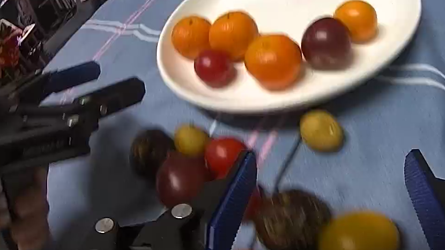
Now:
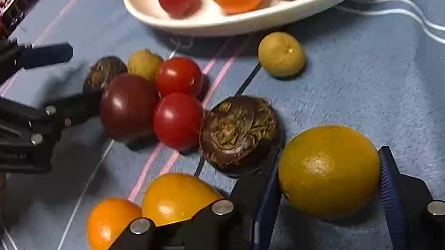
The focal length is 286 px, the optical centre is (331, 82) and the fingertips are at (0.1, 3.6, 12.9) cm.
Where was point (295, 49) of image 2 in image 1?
[335, 128]
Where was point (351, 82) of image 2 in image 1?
[386, 155]
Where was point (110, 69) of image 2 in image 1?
[157, 143]
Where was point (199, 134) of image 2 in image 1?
[256, 213]
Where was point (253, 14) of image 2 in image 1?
[292, 94]
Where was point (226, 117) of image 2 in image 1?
[281, 209]
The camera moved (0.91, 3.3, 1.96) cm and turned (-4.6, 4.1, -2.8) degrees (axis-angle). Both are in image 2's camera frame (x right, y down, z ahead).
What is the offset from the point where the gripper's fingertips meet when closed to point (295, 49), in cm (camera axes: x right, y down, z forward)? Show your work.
Same point in image 1: (335, 128)
Lens distortion: small
Without the rotation = (335, 128) rotated by (4.6, -4.1, 2.8) degrees = (313, 104)
Parallax in y = 104 - 49 = 55 px
Pixels from centre = 104 - 82 = 22 px
Depth = (focal length * move down - pixels from centre * move ahead) / parallax = (286 * 3.3 - 22 * 1.96) / 55 = (943.8 - 43.12) / 55 = 900.68 / 55 = 16.4 cm
Right of the camera = (x - centre x) * depth / focal length = (295 - 331) * 16.4 / 286 = -2.1 cm
Down from the camera = (y - centre y) * depth / focal length = (49 - 82) * 16.4 / 286 = -1.9 cm
From the fingertips = (right, down, depth) - fingertips = (-2.1, -1.9, 16.4) - (0.1, 3.6, 12.9) = (-2.2, -5.5, 3.5) cm
Is that point where the fingertips would close? no
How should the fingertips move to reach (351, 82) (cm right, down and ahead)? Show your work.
Same point in image 1: (386, 155)
Lens distortion: small
Without the rotation = (386, 155) rotated by (4.6, -4.1, 2.8) degrees = (361, 132)
Parallax in y = 132 - 82 = 50 px
Pixels from centre = 132 - 82 = 50 px
Depth = (focal length * move down - pixels from centre * move ahead) / parallax = (286 * 3.3 - 50 * 1.96) / 50 = (943.8 - 98) / 50 = 845.8 / 50 = 16.9 cm
Right of the camera = (x - centre x) * depth / focal length = (351 - 331) * 16.9 / 286 = 1.2 cm
Down from the camera = (y - centre y) * depth / focal length = (82 - 82) * 16.9 / 286 = 0.0 cm
From the fingertips = (right, down, depth) - fingertips = (1.2, 0.0, 16.9) - (0.1, 3.6, 12.9) = (1.1, -3.6, 4.0) cm
Is that point where the fingertips would close? no
